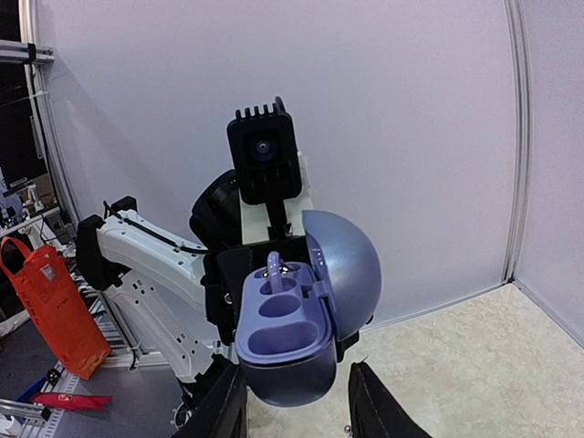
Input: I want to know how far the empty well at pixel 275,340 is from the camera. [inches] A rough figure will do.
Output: Around 3 in.
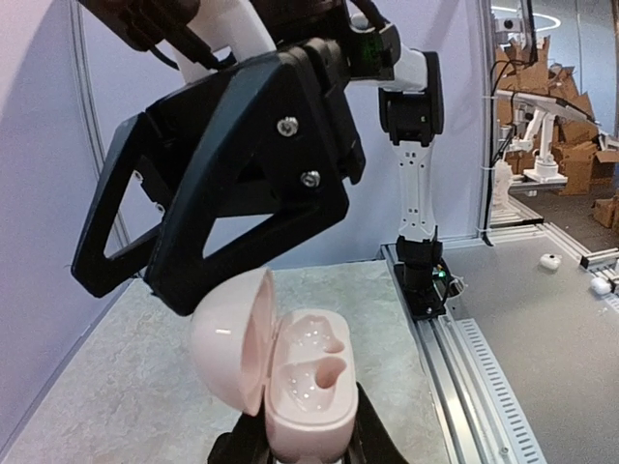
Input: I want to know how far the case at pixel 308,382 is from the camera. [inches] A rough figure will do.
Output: Around 3 in.
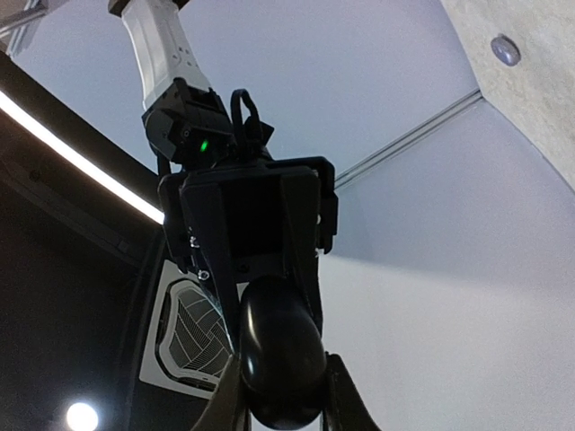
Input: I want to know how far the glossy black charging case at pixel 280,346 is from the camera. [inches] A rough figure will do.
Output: Around 3 in.
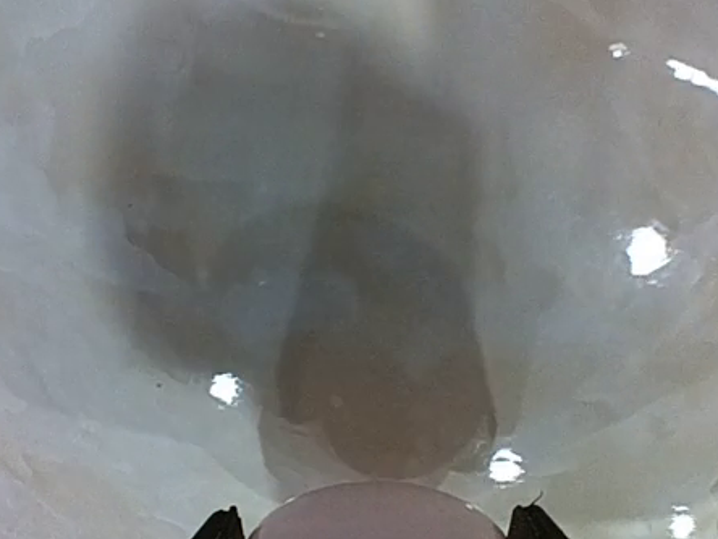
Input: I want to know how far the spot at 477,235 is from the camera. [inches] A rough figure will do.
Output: Around 3 in.
